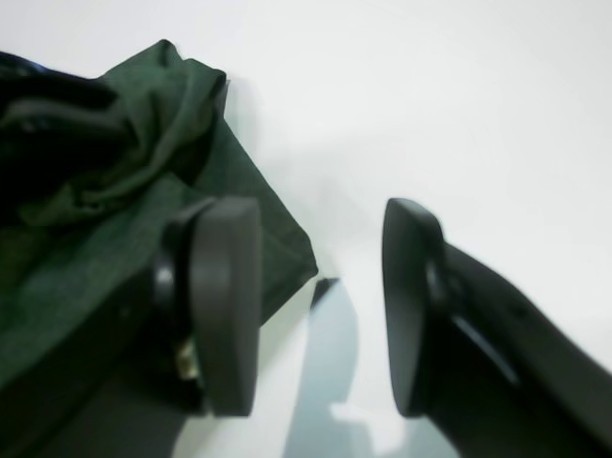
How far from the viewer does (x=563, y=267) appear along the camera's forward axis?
6.45 inches

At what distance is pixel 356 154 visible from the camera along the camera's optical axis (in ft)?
0.692

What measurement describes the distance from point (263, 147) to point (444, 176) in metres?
0.085

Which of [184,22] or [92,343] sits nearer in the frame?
[92,343]

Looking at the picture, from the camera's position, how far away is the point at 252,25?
25.2 centimetres

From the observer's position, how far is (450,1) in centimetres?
20.5

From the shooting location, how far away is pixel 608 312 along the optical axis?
0.506 ft

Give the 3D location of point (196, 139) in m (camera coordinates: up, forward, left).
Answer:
(0.038, 0.231, 0.046)

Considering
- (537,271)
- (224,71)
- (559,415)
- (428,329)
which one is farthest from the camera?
(224,71)

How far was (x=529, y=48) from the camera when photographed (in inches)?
7.30

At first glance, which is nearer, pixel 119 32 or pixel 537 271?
pixel 537 271

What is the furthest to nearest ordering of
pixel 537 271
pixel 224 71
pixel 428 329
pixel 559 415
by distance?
1. pixel 224 71
2. pixel 537 271
3. pixel 428 329
4. pixel 559 415

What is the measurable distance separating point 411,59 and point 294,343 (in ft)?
0.402

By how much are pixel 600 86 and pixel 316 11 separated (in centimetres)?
12.4

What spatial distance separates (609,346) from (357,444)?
0.093 metres

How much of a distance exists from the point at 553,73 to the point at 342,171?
8.5 cm

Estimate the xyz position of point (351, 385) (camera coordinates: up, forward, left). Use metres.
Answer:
(-0.059, 0.191, -0.017)

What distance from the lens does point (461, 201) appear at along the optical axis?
0.610 ft

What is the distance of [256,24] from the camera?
25.1cm

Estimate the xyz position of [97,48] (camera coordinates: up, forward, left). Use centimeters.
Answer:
(10.0, 30.5, 11.5)

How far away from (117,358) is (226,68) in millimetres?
206

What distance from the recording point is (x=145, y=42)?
28.6cm

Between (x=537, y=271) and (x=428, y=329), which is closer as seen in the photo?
(x=428, y=329)
